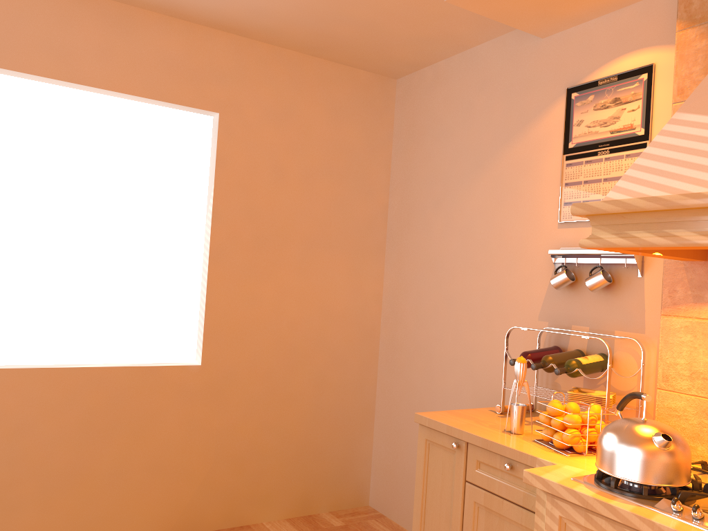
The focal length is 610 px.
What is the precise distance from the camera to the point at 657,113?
2366 millimetres

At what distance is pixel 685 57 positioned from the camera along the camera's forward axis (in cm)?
213

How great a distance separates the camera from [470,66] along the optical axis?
3.32 meters

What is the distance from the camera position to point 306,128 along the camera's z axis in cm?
358

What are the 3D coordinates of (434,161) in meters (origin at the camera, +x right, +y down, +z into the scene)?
(0.46, -0.60, 3.52)

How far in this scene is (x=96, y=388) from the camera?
3.00 metres

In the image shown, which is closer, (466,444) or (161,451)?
(466,444)

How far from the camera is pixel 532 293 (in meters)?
2.84

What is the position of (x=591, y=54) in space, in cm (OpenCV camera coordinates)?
(103, -91, 265)

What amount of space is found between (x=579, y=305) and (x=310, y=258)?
1.59 meters

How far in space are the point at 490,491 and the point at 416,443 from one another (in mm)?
1348

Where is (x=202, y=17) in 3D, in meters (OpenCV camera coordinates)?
(-0.78, -1.27, 3.15)

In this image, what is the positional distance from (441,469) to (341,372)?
4.58 ft

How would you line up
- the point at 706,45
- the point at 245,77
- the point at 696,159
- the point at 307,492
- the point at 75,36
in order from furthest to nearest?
the point at 307,492, the point at 245,77, the point at 75,36, the point at 706,45, the point at 696,159

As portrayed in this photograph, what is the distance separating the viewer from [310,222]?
361 centimetres

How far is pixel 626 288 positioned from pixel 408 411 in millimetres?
1567

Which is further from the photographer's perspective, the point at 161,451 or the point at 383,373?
the point at 383,373

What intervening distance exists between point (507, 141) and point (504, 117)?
0.13 meters

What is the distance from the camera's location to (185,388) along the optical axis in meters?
3.23

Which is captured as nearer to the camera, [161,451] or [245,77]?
[161,451]

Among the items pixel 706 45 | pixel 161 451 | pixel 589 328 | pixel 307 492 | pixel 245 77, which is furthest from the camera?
pixel 307 492

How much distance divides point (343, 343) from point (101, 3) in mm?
2235

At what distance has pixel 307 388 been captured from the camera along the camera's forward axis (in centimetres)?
361
